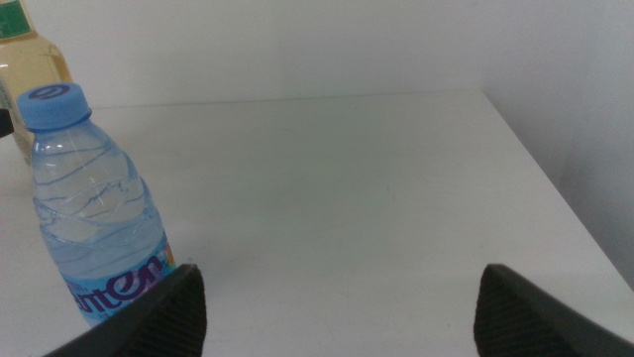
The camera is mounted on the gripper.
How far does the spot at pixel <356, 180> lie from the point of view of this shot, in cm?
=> 44.4 cm
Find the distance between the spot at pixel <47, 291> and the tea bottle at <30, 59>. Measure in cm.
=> 20.5 cm
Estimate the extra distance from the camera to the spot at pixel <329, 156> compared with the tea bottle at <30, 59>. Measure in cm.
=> 9.2 cm
